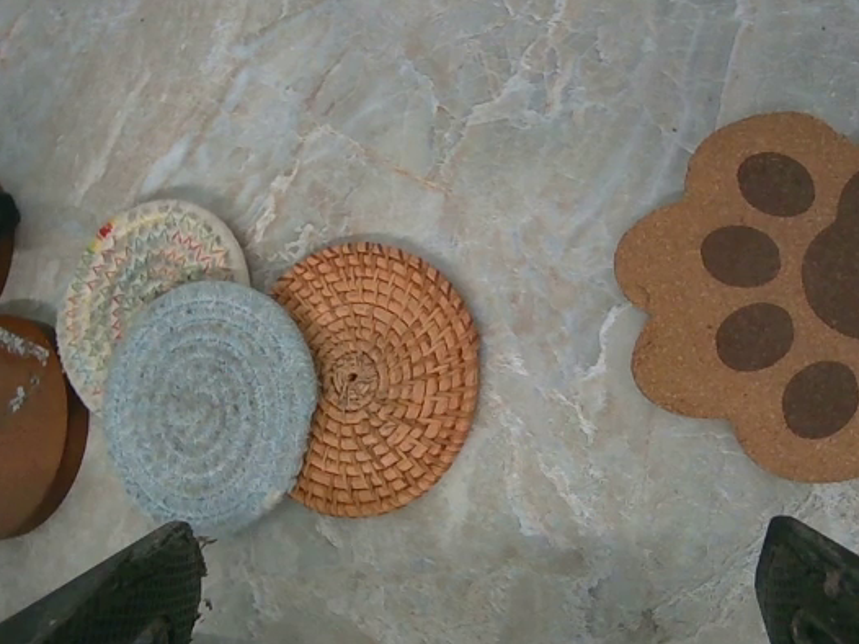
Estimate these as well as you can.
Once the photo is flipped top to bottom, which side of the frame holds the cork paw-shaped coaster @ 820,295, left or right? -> right
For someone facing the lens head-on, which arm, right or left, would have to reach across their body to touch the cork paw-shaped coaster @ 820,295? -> right
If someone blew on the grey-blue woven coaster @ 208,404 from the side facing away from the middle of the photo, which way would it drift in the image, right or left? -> right
